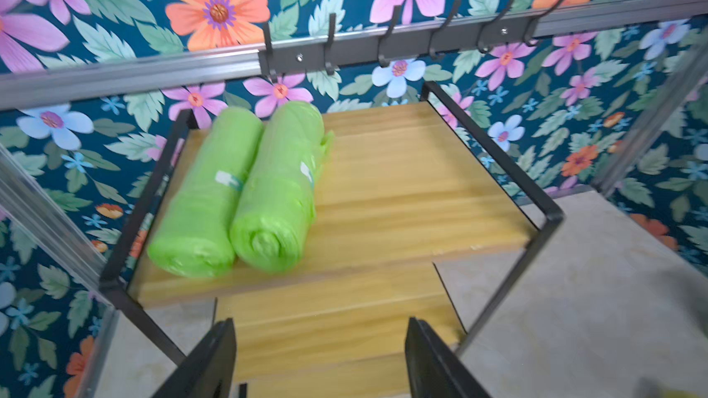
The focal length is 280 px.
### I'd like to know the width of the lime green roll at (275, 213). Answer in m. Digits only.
0.044

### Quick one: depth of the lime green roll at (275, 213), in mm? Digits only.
163

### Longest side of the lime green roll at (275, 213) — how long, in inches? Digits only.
5.5

